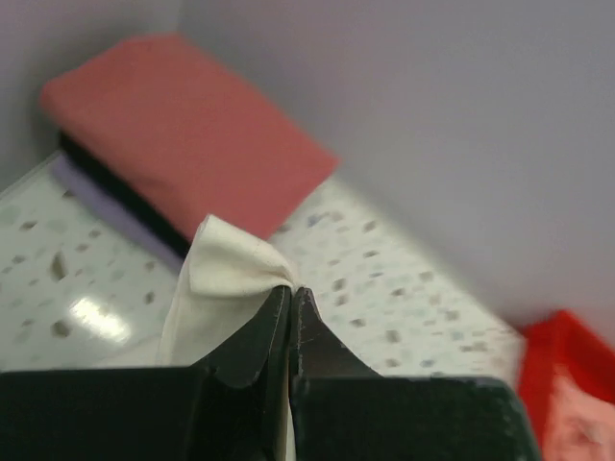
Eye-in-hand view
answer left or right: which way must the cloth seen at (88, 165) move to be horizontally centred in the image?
right
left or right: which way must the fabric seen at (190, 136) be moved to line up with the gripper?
right
